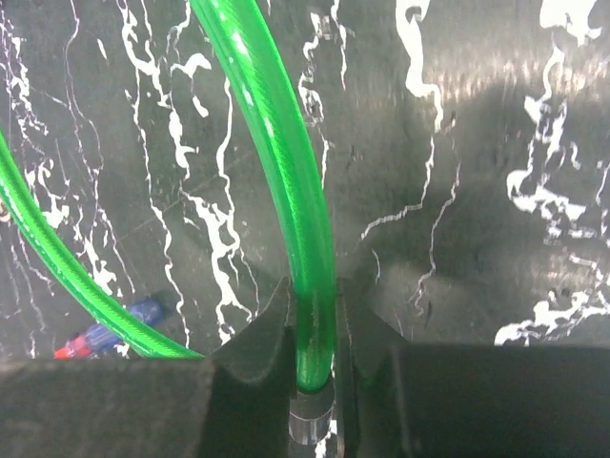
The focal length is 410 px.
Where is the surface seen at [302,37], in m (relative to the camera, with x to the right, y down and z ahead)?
(-0.001, -0.085, 0.184)

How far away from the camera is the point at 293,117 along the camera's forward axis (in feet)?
0.32

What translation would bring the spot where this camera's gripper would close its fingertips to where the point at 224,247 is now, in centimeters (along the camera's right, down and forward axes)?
(-4.4, -0.9, 8.2)

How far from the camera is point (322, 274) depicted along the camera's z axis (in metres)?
0.12

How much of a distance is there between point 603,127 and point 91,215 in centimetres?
27.5

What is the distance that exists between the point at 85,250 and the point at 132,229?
0.154ft

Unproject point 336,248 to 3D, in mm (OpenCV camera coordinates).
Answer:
(16, 10, 203)

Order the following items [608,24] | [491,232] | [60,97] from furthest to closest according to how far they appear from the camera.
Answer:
[60,97]
[491,232]
[608,24]

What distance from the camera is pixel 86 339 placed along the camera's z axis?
0.922 feet

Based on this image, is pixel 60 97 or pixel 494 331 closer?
pixel 494 331

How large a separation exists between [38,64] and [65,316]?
0.17 meters

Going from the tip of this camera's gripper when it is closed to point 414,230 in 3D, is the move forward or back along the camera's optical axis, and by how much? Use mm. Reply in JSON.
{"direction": "forward", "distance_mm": 36}

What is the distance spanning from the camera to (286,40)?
188 mm

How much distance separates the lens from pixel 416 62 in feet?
0.55

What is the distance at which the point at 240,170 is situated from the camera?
0.21m

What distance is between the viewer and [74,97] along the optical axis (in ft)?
0.81

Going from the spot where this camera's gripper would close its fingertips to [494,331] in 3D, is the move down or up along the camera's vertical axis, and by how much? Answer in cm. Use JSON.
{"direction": "down", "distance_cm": 2.7}

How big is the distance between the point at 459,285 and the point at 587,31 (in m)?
0.11

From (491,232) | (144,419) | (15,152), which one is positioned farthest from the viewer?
(15,152)

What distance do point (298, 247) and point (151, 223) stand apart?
6.48 inches

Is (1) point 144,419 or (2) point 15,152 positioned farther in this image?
(2) point 15,152

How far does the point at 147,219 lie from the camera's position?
249 mm

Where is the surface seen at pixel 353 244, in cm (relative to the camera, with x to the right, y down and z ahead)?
(2.3, 0.8, 19.9)

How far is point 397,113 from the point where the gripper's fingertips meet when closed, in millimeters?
84

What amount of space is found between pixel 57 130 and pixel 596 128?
0.932 ft

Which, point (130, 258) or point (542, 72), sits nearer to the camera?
point (542, 72)

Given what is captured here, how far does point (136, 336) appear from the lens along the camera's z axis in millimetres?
200
